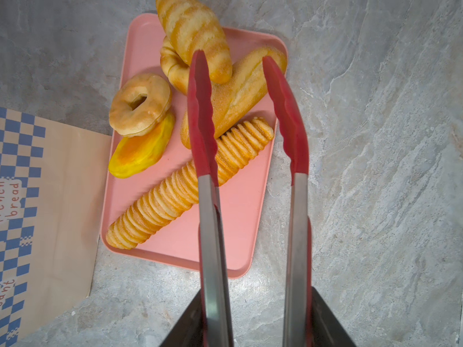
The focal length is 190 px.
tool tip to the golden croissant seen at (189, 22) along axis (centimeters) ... 22.5
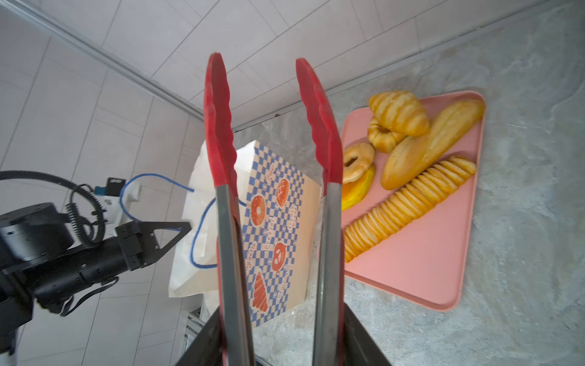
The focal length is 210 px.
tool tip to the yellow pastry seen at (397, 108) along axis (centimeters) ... 34.3
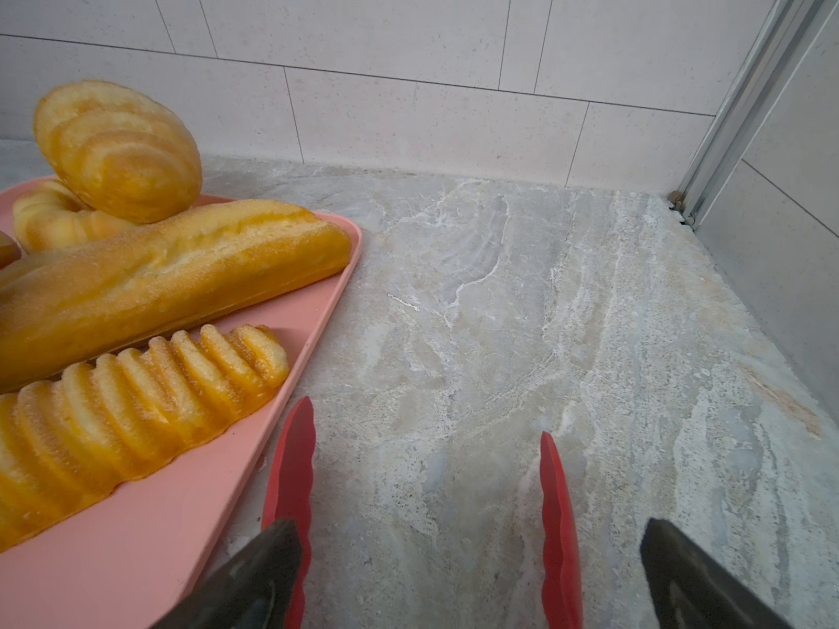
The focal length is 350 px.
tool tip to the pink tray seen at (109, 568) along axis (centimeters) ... 2.0
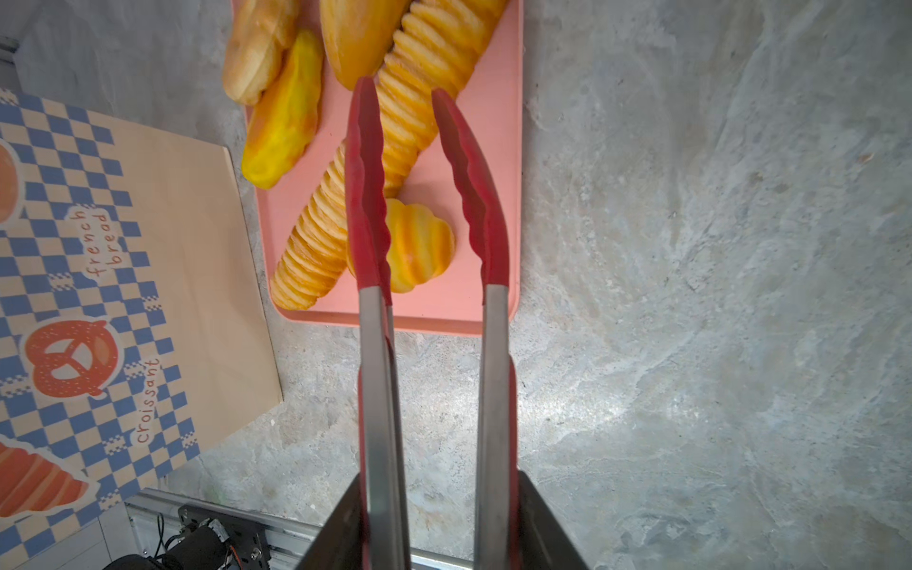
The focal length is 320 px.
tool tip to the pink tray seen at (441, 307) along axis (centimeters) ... 18.7
